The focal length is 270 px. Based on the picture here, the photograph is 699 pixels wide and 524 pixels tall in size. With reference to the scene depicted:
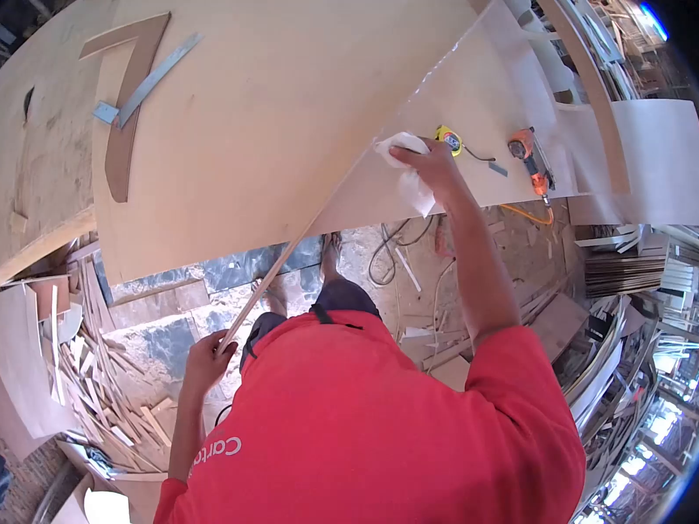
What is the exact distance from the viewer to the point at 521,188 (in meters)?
0.66

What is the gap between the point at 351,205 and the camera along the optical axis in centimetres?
51.8

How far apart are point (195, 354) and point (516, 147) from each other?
37.03 inches

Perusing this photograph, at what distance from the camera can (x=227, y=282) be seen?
1.30 metres

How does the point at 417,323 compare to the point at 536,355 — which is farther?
the point at 417,323

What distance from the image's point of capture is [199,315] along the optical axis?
1266 millimetres

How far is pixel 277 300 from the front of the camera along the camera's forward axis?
1354 mm

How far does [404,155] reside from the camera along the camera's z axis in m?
0.41

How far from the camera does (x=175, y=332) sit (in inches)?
48.72

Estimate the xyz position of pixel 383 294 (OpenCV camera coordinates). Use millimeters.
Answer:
(194, 186, 1536)

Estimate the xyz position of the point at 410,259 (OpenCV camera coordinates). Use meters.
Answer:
(0.366, -0.017, 1.579)

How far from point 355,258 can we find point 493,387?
1.26 m

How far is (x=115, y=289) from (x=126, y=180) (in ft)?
3.96

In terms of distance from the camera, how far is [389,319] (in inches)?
62.19

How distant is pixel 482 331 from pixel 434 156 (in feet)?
0.95

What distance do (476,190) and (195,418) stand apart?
2.604ft

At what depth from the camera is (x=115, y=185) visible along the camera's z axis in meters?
0.38

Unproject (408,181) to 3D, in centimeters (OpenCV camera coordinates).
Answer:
(9.8, -13.2, 42.4)

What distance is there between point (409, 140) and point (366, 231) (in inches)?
42.59
